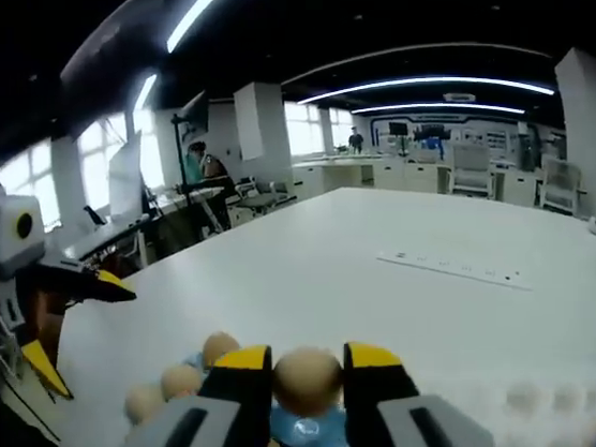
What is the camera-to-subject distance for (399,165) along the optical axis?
7.537ft

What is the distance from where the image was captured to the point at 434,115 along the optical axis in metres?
5.418

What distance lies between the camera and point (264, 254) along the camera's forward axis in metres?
0.461

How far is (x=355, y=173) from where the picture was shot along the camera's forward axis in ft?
11.424

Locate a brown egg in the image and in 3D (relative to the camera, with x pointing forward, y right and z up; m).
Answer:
(308, 377), at (0.084, 0.004, -0.069)

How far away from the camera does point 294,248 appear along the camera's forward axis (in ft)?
1.548

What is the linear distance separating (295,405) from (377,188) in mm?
2696

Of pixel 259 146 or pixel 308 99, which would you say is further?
pixel 308 99

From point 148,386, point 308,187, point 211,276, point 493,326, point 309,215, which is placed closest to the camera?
point 148,386

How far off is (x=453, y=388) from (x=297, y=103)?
6.195 meters

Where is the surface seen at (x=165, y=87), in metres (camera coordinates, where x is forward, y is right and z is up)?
(3.025, -2.424, 2.528)

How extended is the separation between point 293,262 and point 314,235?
13.3 centimetres

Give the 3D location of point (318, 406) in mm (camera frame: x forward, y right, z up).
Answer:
(75, 8, -81)

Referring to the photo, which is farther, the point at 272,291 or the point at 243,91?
the point at 243,91

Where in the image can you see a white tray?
(564, 405)

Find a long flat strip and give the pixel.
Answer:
(450, 267)

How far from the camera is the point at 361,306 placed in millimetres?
264

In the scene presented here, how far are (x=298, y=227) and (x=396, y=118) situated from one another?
669.3 centimetres

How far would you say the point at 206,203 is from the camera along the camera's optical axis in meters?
2.034

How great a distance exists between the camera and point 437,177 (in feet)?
6.669
